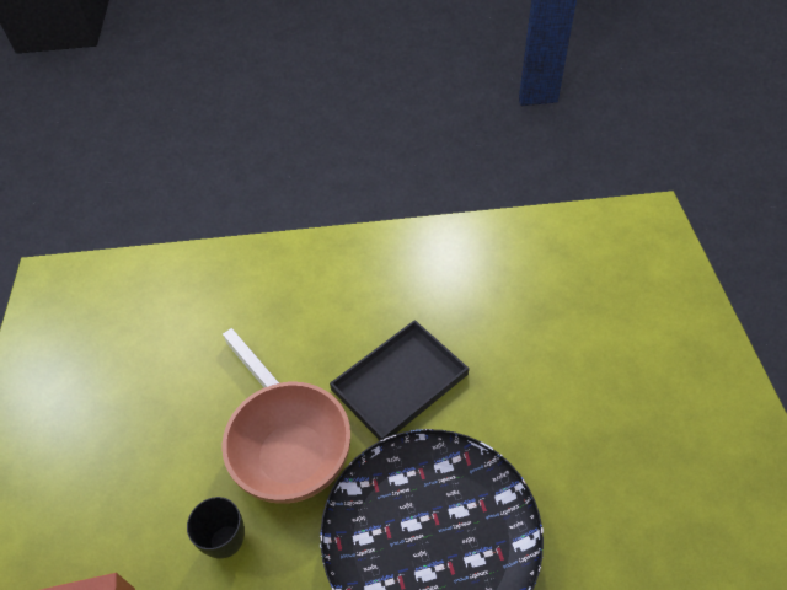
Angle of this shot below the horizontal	52°
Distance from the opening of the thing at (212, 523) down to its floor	54 millimetres
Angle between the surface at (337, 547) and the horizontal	34°
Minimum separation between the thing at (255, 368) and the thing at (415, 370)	55 millimetres
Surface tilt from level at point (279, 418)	32°
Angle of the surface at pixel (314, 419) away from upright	58°
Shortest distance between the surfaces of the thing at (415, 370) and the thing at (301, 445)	19 millimetres
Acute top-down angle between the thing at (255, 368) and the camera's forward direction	37°
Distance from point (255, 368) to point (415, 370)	186 millimetres
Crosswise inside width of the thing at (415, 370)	88 millimetres
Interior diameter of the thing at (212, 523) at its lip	48 millimetres
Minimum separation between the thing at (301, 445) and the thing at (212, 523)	19 millimetres
